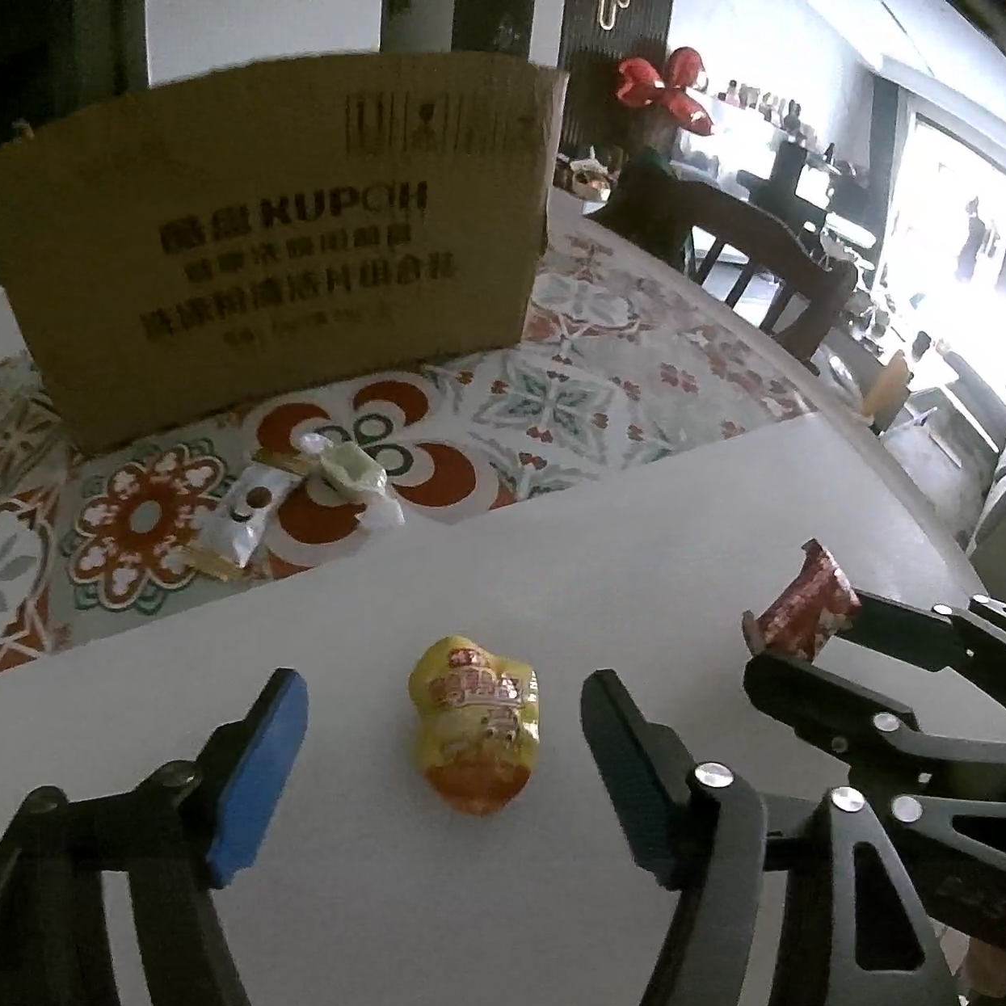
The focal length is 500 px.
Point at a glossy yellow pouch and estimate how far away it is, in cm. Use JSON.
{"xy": [477, 701], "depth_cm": 11.6}
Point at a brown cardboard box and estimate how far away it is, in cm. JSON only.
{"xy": [199, 246], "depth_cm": 13.8}
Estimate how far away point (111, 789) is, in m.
0.11
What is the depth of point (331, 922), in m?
0.10
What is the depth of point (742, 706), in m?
0.14
